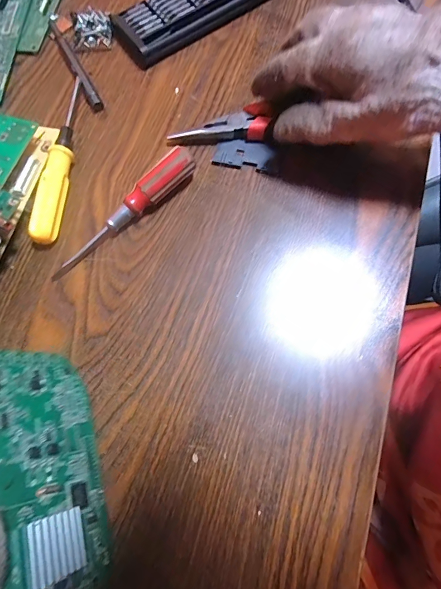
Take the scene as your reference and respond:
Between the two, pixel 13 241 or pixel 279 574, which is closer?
pixel 279 574

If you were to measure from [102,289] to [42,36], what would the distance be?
0.900 feet

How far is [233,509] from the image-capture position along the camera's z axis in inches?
8.84

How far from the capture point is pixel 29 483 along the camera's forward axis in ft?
0.614

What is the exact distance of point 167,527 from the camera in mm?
224

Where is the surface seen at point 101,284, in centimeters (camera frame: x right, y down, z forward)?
(-9.1, -0.7, 27.1)

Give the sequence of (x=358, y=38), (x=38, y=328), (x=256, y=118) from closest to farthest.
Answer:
(x=358, y=38)
(x=38, y=328)
(x=256, y=118)

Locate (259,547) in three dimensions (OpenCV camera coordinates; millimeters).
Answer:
(24, 155, 218)

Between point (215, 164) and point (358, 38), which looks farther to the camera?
point (215, 164)

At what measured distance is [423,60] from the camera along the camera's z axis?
0.660 ft

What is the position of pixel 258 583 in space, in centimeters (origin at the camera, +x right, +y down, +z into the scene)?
(2.3, 17.5, 21.5)

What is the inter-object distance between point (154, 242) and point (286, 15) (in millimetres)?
272

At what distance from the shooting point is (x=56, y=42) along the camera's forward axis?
343mm

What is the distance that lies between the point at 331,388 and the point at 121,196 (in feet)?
0.724

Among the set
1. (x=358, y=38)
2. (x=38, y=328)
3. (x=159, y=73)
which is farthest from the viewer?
(x=159, y=73)

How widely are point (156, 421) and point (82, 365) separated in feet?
0.214

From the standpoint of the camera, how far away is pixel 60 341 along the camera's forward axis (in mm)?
256

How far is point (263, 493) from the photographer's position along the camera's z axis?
22.5 cm

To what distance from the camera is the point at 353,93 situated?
0.744 ft

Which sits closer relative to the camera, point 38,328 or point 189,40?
point 38,328

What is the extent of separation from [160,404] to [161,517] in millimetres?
68

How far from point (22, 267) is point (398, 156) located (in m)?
0.318

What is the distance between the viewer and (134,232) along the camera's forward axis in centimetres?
28.2
